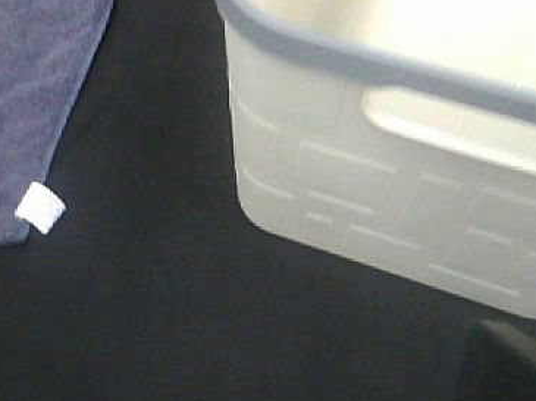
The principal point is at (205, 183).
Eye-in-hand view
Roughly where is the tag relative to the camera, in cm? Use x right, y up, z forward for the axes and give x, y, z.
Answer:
[-10.5, -1.6, 46.7]
